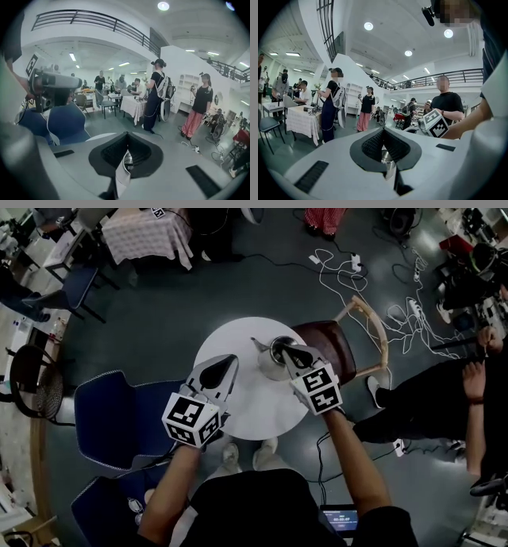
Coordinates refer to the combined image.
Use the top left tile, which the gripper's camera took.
the surface at column 73, row 111 observed depth	0.60 m
the surface at column 101, row 114-to-surface at column 170, row 68 depth gap	0.98 m
estimated depth of the surface at column 101, row 47	2.49 m
the surface at column 151, row 116 camera distance	1.36 m
depth reading for the surface at column 163, row 96	1.13 m
